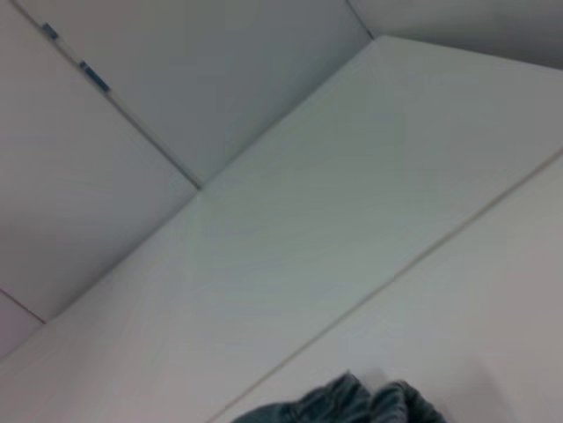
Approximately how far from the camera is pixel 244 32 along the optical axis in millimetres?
808

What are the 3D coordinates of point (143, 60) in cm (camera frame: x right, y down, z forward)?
(-21.4, -23.0, 80.6)

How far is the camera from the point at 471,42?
638mm

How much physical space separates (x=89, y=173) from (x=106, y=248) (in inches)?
5.48

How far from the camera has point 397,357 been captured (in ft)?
1.060

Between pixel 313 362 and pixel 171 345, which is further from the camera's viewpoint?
pixel 171 345

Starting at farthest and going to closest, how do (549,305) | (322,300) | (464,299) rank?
(322,300) > (464,299) > (549,305)

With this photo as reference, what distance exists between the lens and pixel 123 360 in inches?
24.47

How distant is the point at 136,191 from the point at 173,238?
11.7 cm

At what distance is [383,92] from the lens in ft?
2.252

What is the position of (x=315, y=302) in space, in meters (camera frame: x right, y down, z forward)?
(0.023, 0.072, 0.430)

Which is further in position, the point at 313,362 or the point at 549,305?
the point at 313,362

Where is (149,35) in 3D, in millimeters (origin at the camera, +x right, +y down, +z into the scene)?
(-202, -262, 791)

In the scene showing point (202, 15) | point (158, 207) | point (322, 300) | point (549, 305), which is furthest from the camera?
point (158, 207)

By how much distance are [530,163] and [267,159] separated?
1.591ft

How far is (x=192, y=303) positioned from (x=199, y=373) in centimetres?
13.9

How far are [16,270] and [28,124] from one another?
0.869 ft

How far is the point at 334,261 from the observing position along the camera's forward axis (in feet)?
1.502

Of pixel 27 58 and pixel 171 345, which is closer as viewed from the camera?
pixel 171 345

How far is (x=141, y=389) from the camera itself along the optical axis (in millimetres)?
532

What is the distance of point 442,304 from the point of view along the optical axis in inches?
12.96

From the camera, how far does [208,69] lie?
0.824m

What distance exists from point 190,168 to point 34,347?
41.4 cm
